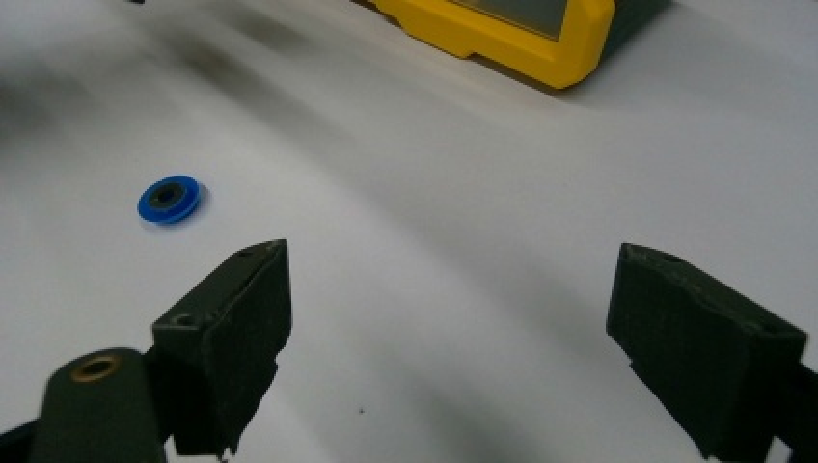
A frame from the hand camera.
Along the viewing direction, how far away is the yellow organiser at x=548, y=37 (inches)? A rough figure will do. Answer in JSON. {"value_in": 9}
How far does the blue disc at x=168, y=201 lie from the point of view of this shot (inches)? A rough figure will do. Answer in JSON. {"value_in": 8}
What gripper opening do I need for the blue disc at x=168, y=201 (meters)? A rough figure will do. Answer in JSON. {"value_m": 0.03}
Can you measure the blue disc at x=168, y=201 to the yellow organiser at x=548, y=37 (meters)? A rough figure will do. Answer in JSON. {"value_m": 0.21}
